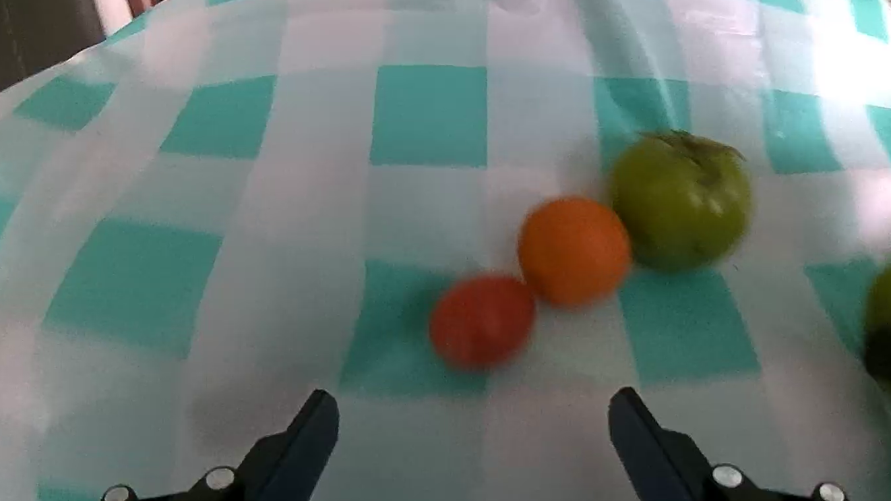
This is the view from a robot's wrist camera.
<question>Once the picture is given a quarter turn to the right, is the green tomato at (680, 190) positioned lower or higher than the small red tomato at (482, 321)?</question>
<answer>lower</answer>
<question>Moving the green tomato at (680, 190) only sideways to close the gap with the small red tomato at (482, 321), does it go right or left?</question>
<answer>left</answer>
<question>Does a band rising from the image's bottom edge touch the green tomato at (680, 190) before it touches the small red tomato at (482, 321)?</question>
<answer>no</answer>
